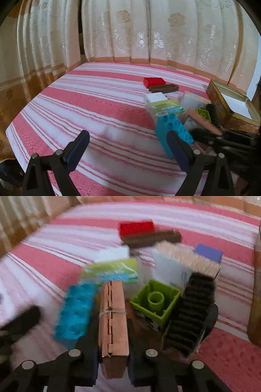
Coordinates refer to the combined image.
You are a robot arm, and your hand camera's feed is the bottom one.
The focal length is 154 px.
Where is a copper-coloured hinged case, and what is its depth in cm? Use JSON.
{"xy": [113, 324], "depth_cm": 9.5}
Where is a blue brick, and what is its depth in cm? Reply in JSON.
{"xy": [76, 314], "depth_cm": 13.3}
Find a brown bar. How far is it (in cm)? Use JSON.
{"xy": [151, 237], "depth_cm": 23.2}
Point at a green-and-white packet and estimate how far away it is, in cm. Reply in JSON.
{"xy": [112, 270], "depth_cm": 18.2}
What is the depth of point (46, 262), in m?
0.31
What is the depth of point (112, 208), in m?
0.43
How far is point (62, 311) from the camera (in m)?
0.14
